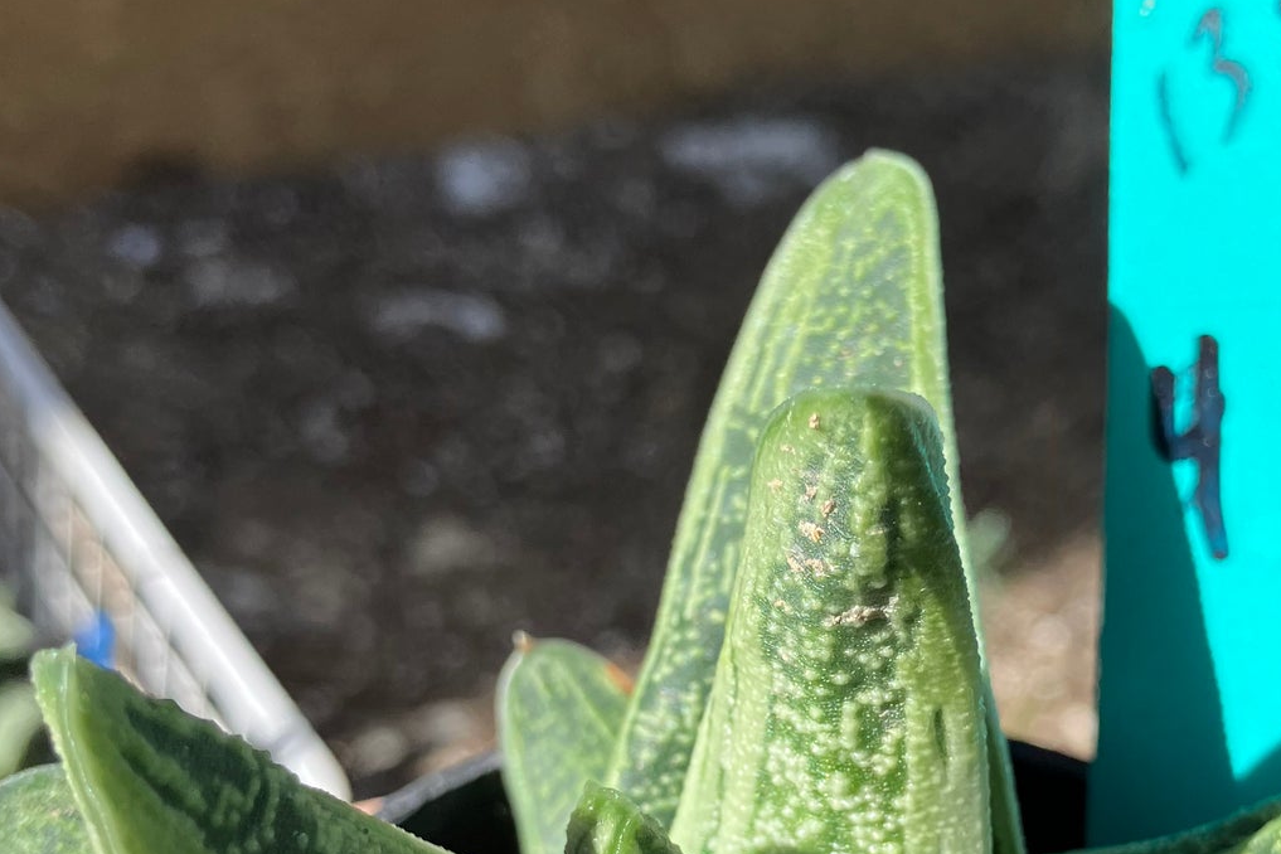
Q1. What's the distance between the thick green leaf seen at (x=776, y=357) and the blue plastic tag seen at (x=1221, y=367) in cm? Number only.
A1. 3.7

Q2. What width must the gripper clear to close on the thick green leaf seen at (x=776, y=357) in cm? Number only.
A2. 2.1

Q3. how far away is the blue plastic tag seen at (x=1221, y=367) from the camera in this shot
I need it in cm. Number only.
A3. 24.0

